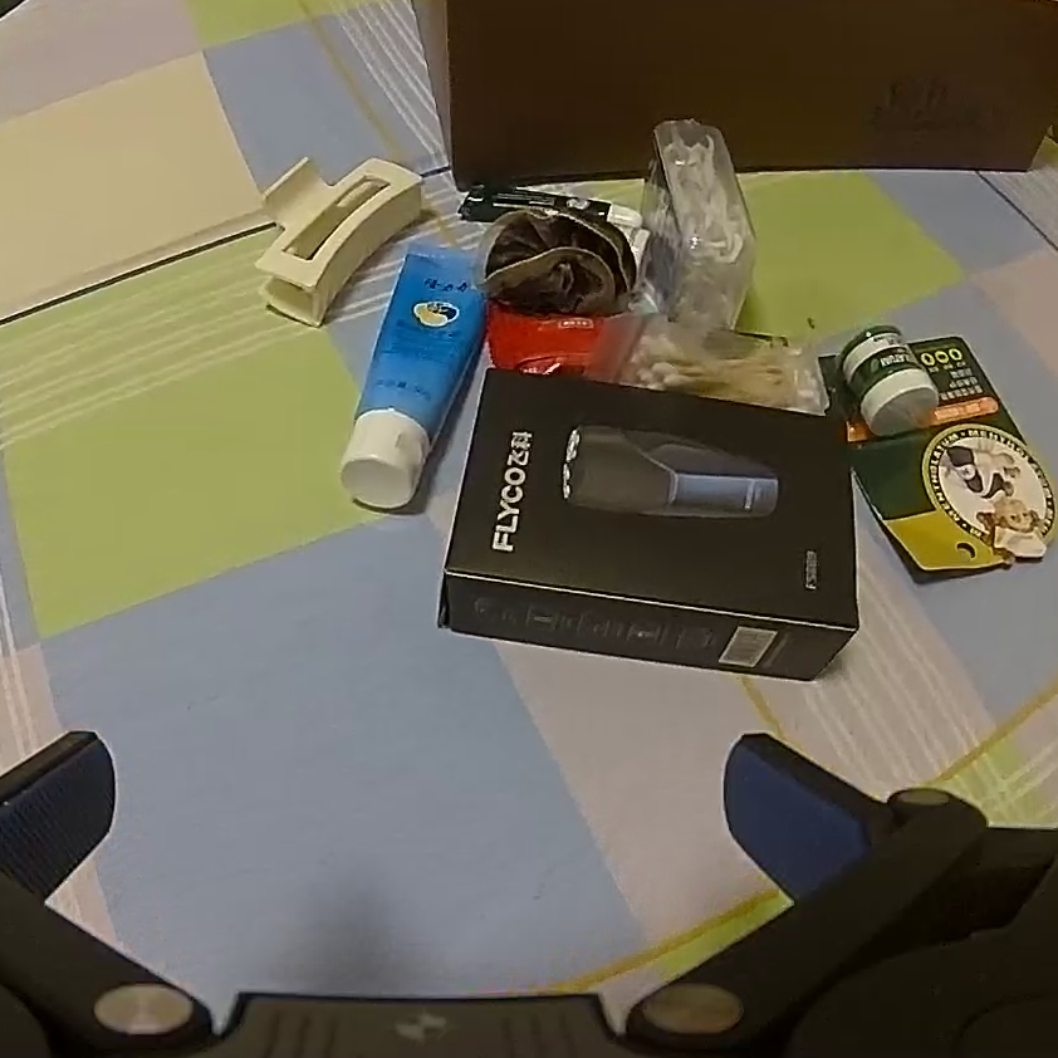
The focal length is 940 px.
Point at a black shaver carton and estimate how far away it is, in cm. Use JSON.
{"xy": [652, 527], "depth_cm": 27.6}
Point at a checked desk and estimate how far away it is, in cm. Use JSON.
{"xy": [238, 721], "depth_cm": 29.7}
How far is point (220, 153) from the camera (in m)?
0.449
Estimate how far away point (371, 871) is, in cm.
27.0
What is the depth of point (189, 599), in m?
0.321
